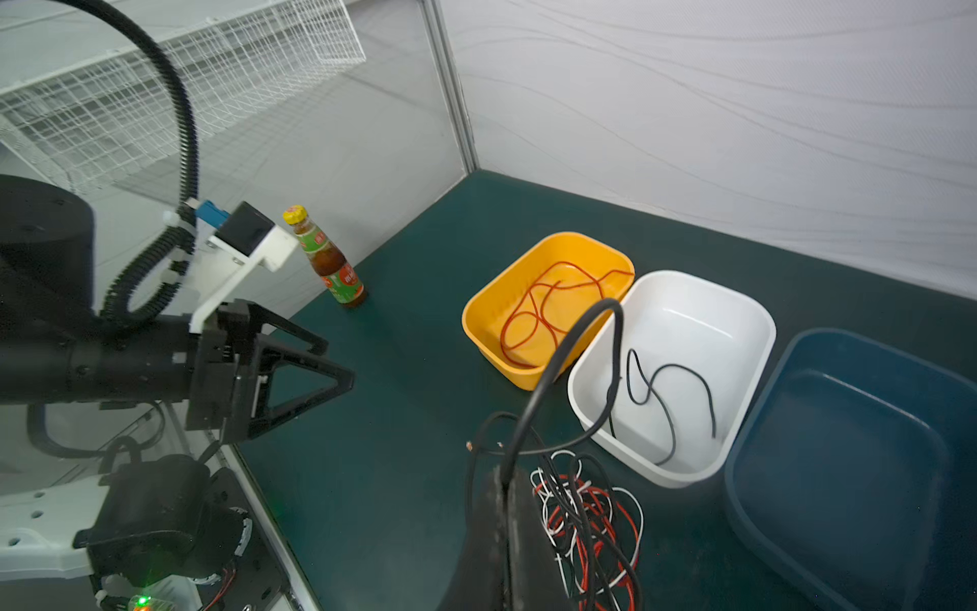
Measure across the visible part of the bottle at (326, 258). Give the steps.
Physical size ≈ 19.1 cm
Edges: (289, 208), (359, 304)
Size in the image = sqrt((359 - 289)^2 + (304 - 208)^2) = 119 px
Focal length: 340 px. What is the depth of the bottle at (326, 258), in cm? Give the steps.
Distance from the camera = focal length * physical size / size in the image = 340 * 19.1 / 119 = 54.6 cm
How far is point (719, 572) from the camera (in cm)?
31.4
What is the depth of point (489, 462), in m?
0.42
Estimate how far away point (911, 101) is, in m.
0.38
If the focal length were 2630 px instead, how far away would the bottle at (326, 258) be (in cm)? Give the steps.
Distance from the camera = focal length * physical size / size in the image = 2630 * 19.1 / 119 = 422.1 cm
